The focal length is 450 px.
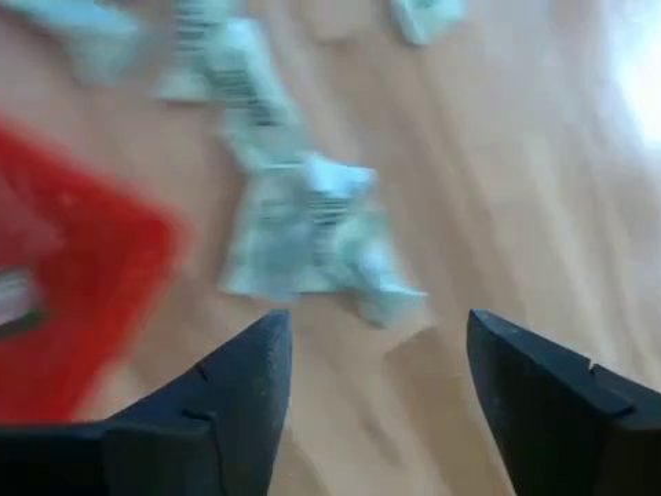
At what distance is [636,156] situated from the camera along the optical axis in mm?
261

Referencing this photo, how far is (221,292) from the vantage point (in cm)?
19.6

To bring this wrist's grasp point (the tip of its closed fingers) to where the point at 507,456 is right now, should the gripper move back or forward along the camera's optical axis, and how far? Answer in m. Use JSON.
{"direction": "back", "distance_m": 0.023}

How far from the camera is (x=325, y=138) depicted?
0.204 metres

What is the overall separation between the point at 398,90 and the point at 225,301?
0.127 meters

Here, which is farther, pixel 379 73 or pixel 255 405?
pixel 379 73

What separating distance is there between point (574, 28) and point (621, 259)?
137mm

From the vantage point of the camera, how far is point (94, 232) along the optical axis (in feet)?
0.587

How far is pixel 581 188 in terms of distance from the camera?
9.88 inches

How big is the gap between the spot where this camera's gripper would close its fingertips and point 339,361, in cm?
11.3

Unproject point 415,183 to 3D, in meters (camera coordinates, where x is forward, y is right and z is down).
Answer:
(0.219, 0.042, -0.032)

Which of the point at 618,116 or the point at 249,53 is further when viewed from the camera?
the point at 618,116

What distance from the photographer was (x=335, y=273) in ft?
0.680

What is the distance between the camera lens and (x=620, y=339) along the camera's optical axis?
0.888 feet

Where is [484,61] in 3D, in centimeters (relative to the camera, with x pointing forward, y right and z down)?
(22.5, 7.8, -9.5)

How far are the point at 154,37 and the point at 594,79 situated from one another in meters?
0.229

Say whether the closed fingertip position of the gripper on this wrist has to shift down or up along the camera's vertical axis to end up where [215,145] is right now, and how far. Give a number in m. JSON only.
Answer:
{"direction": "up", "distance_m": 0.062}

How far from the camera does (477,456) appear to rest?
0.246m

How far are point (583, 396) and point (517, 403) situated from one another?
0.019 m

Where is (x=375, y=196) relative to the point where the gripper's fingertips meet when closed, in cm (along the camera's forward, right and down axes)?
(10.5, 0.8, -4.3)

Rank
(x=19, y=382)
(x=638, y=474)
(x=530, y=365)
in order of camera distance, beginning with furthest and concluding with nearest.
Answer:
(x=19, y=382) → (x=530, y=365) → (x=638, y=474)

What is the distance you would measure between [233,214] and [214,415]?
0.141m

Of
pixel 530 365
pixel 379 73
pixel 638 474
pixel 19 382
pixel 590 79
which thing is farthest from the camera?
pixel 590 79

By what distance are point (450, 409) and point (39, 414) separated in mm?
191

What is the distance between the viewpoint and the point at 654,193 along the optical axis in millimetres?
268

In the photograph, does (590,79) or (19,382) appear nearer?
(19,382)

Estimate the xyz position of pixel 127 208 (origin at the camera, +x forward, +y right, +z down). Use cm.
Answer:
(18.2, -8.2, -1.6)
